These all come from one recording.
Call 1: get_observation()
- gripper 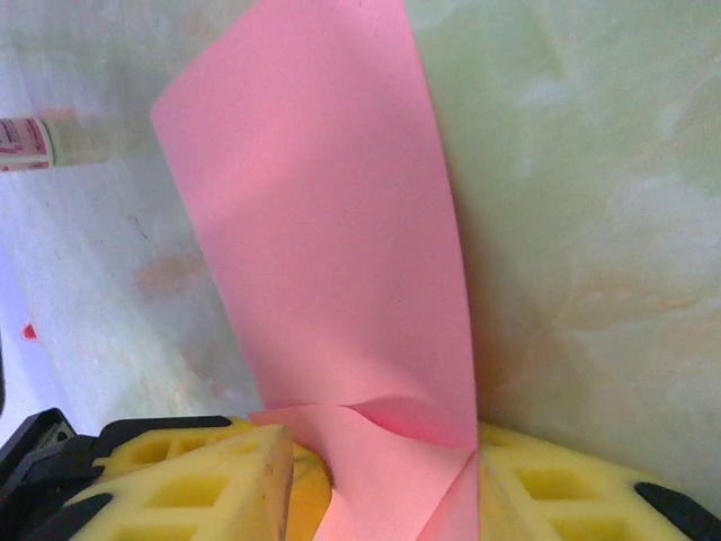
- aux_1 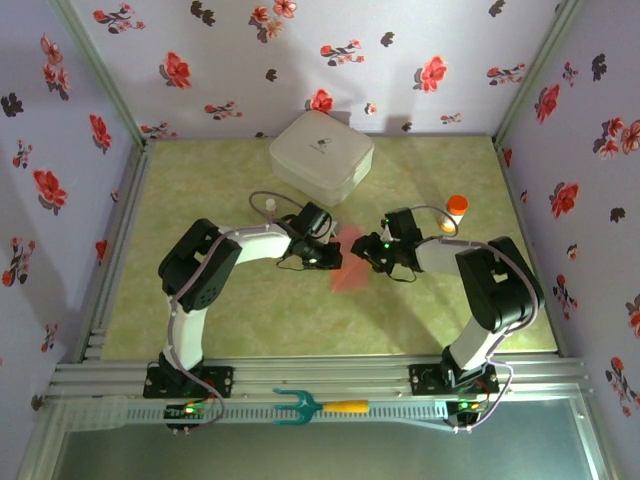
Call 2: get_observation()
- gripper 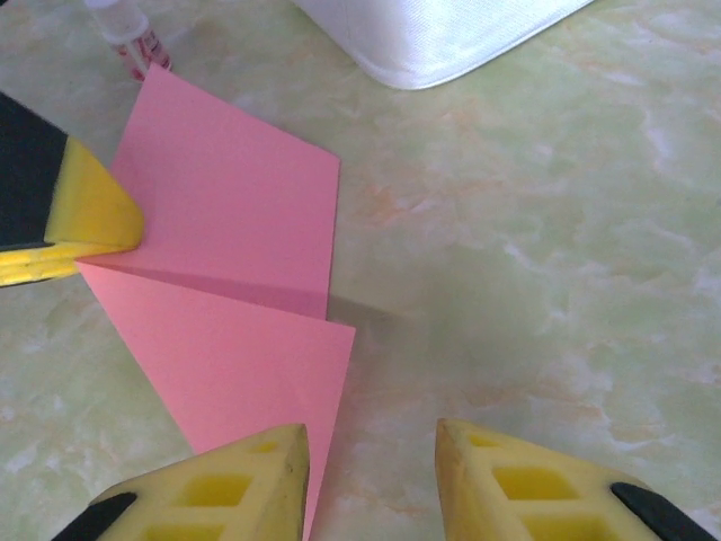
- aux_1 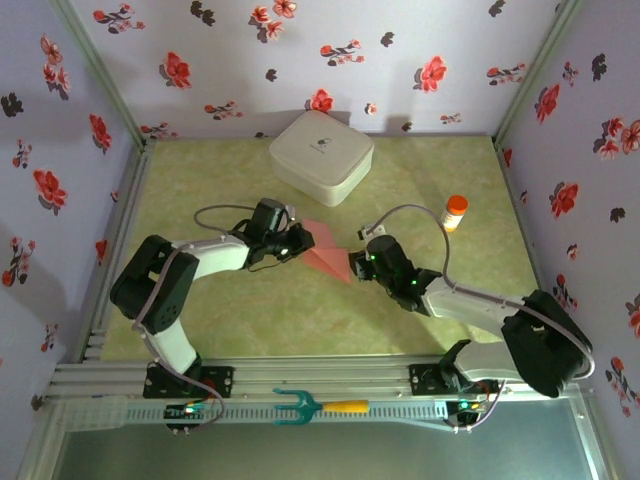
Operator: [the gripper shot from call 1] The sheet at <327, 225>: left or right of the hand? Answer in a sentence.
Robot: For alignment with the sheet at <327, 225>, the direction of travel is left.
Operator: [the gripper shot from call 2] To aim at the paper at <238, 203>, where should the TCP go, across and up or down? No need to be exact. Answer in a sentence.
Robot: The alignment correction needed for the paper at <238, 203> in the gripper frame is 57 mm left and 19 mm up.
